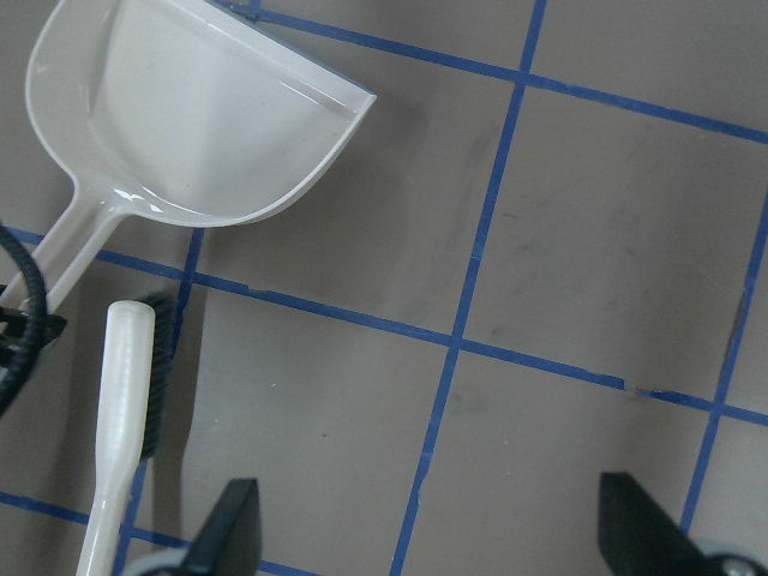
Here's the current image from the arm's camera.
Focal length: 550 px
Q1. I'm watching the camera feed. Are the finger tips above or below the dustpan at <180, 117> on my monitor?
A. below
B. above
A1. A. below

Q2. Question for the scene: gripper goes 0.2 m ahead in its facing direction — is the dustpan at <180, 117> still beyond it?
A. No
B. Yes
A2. B. Yes

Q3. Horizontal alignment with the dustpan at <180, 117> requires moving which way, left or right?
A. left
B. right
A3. A. left

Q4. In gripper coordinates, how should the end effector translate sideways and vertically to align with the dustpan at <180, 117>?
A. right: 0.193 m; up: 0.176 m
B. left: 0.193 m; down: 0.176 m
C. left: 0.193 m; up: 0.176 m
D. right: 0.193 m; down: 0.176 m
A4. C. left: 0.193 m; up: 0.176 m

